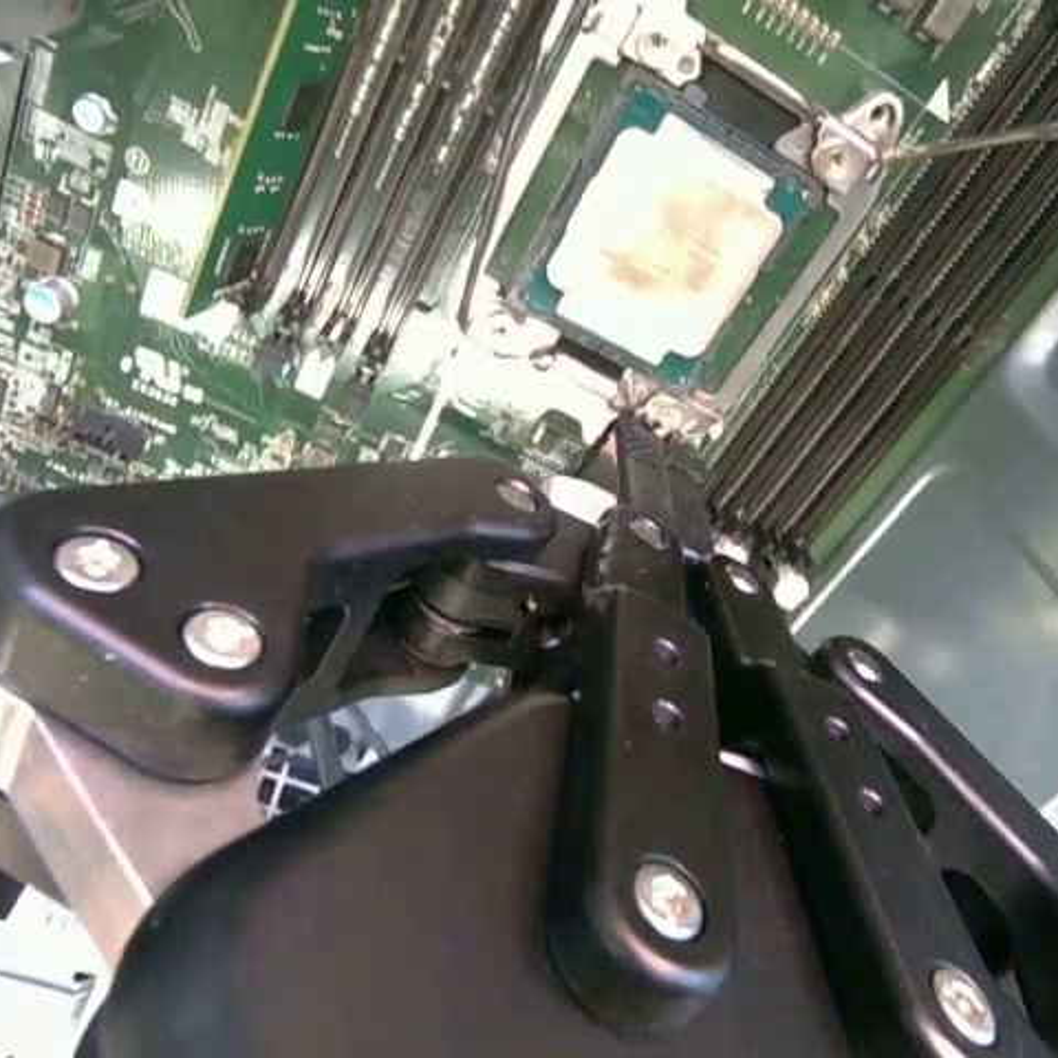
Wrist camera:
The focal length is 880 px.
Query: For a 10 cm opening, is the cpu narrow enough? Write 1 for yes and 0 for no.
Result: 1
